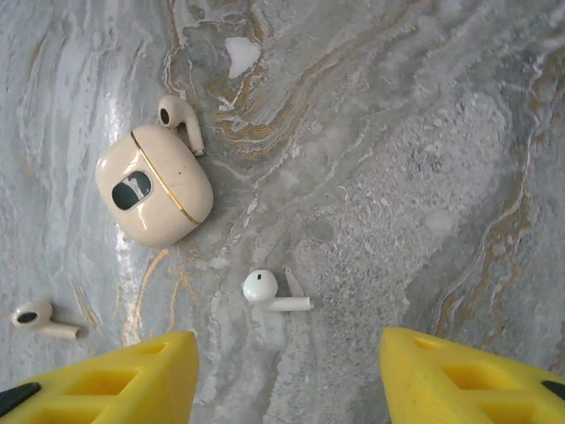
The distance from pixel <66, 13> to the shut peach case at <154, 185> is 4.7 inches.
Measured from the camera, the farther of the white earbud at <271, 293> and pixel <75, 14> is pixel <75, 14>.
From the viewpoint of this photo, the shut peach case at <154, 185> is 5.8 inches away.
